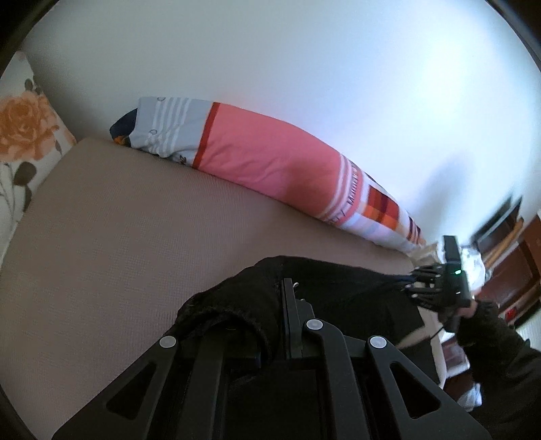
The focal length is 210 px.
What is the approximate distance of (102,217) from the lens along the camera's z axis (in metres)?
0.213

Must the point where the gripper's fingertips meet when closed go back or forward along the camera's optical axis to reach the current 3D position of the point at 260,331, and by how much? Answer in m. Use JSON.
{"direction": "back", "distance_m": 0.057}

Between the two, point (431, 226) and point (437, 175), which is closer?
point (437, 175)

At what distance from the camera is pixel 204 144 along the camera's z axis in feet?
1.084

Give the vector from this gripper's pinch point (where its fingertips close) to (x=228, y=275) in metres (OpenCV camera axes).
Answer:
(-0.059, 0.030, 0.151)

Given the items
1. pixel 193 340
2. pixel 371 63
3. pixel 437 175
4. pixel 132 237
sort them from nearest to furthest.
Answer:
1. pixel 193 340
2. pixel 132 237
3. pixel 371 63
4. pixel 437 175

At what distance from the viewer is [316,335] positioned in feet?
0.231

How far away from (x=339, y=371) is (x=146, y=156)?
41.0cm

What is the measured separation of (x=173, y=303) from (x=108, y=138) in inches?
14.50

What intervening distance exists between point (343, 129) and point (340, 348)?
46.3cm

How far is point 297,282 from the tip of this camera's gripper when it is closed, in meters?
0.048

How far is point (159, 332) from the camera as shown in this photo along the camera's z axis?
0.184 meters

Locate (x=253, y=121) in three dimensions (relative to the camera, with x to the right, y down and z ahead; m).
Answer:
(-0.033, -0.200, 0.351)

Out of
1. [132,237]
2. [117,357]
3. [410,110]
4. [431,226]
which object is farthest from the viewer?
[431,226]

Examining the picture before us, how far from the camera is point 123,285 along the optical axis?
7.44 inches

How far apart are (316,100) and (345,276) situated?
1.145 ft

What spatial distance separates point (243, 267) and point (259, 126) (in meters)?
0.253

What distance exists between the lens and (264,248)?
1.152ft

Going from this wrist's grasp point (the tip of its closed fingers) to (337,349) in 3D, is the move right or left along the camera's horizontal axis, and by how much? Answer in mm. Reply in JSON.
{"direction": "right", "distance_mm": 23}

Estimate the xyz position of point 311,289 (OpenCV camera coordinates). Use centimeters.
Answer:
(3.7, 5.5, 18.3)

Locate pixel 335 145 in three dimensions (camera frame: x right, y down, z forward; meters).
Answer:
(0.150, -0.193, 0.440)

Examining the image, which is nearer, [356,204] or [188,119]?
[188,119]

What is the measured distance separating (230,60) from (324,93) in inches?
7.76

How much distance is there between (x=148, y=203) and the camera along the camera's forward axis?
0.894 ft

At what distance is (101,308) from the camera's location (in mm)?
158

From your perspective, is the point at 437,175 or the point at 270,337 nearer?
the point at 270,337

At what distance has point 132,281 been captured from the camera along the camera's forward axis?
0.199m
